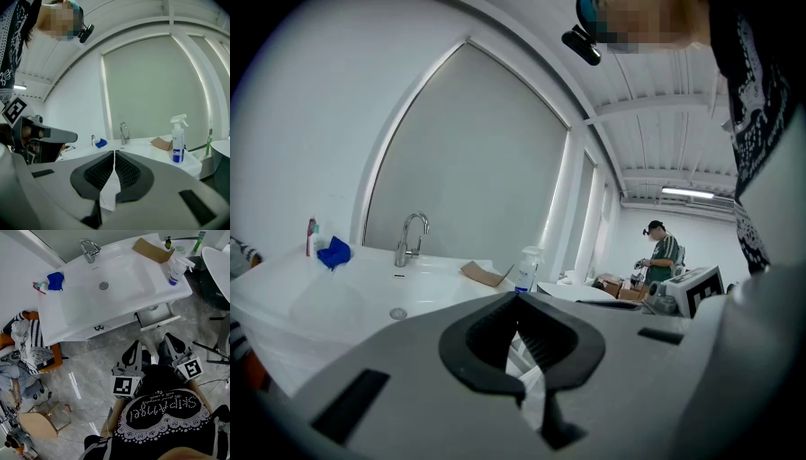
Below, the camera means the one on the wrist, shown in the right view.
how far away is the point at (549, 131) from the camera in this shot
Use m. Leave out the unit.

1.33

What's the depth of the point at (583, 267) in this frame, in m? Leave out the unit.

2.21

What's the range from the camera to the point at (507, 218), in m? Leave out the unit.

1.15

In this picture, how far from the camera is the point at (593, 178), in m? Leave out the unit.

2.29

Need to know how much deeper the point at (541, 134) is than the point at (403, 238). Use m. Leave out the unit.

0.78

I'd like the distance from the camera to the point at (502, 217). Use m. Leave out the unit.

1.11

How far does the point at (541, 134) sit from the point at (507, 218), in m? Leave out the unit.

0.98

